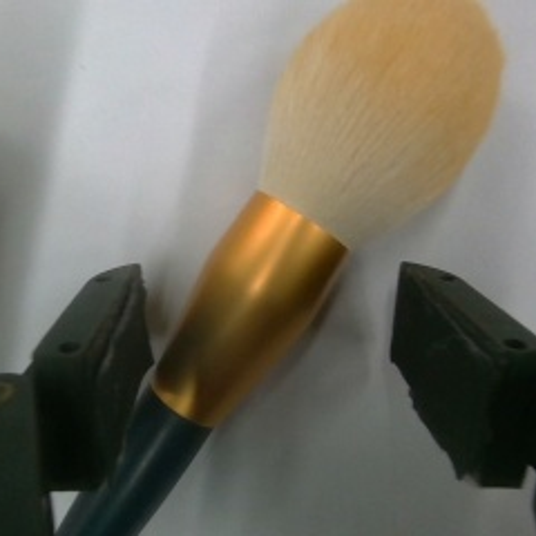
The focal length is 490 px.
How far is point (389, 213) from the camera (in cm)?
9.0
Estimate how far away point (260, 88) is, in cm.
11.7
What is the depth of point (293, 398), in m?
0.116
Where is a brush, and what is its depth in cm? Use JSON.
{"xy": [385, 94], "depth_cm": 8.1}
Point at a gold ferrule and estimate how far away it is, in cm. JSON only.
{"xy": [273, 262], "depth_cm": 9.1}
